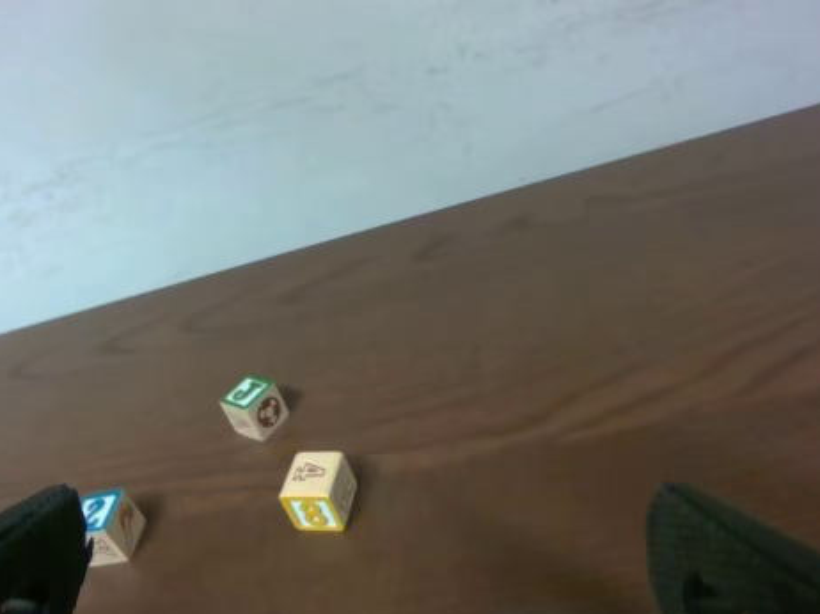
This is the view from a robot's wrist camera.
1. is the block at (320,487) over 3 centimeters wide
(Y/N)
Y.
